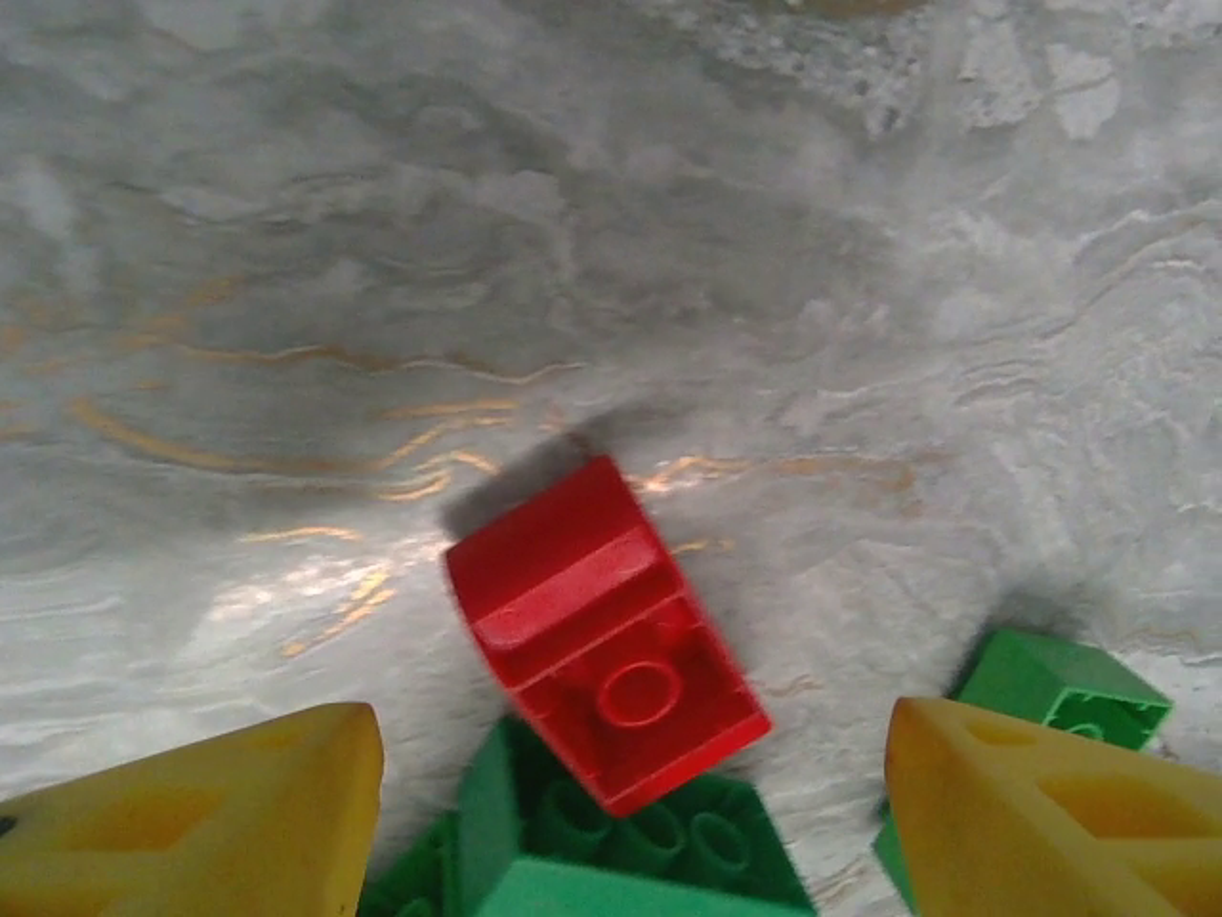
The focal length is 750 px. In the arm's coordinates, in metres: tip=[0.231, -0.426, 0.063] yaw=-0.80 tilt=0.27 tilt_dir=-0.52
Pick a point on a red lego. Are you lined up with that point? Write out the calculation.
Red lego: pixel (587, 621)
Where the gripper would land: (595, 646)
Offset right in the picture: about -0.001 m
Offset up in the picture: about 0.004 m
Picture right, in the arm's axes = (cos(yaw), sin(yaw)) = (cos(-0.80), sin(-0.80)) = (0.697, -0.717)
Picture up, in the arm's axes = (-sin(yaw), cos(yaw)) = (0.717, 0.697)
Move = offset right * picture right + offset up * picture up = -0.001 * (0.697, -0.717) + 0.004 * (0.717, 0.697) = (0.002, 0.004) m
Goal = tip + move = (0.231, -0.426) + (0.002, 0.004) = (0.233, -0.422) m
Distance to move = sqrt(0.002^2 + 0.004^2) = 0.004 m
Lined up (within 0.02 m)? 0.004 < 0.02, so yes
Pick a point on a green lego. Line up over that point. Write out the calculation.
Green lego: pixel (541, 851)
Where the gripper would land: (595, 646)
Offset right in the picture: about -0.009 m
Offset up in the picture: about -0.041 m
Picture right, in the arm's axes = (cos(yaw), sin(yaw)) = (cos(-0.80), sin(-0.80)) = (0.697, -0.717)
Picture up, in the arm's axes = (-sin(yaw), cos(yaw)) = (0.717, 0.697)
Move = offset right * picture right + offset up * picture up = -0.009 * (0.697, -0.717) + (-0.041) * (0.717, 0.697) = (-0.036, -0.022) m
Goal = tip + move = (0.231, -0.426) + (-0.036, -0.022) = (0.195, -0.448) m
Distance to move = sqrt((-0.036)^2 + (-0.022)^2) = 0.042 m
Already lined up (within 0.02 m)? 0.042 >= 0.02, so no
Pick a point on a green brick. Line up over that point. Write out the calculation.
Green brick: pixel (417, 887)
Where the gripper would land: (595, 646)
Offset right in the picture: about -0.032 m
Offset up in the picture: about -0.063 m
Picture right, in the arm's axes = (cos(yaw), sin(yaw)) = (cos(-0.80), sin(-0.80)) = (0.697, -0.717)
Picture up, in the arm's axes = (-sin(yaw), cos(yaw)) = (0.717, 0.697)
Move = offset right * picture right + offset up * picture up = -0.032 * (0.697, -0.717) + (-0.063) * (0.717, 0.697) = (-0.067, -0.021) m
Goal = tip + move = (0.231, -0.426) + (-0.067, -0.021) = (0.164, -0.447) m
Distance to move = sqrt((-0.067)^2 + (-0.021)^2) = 0.070 m
Already lined up (within 0.02 m)? 0.070 >= 0.02, so no
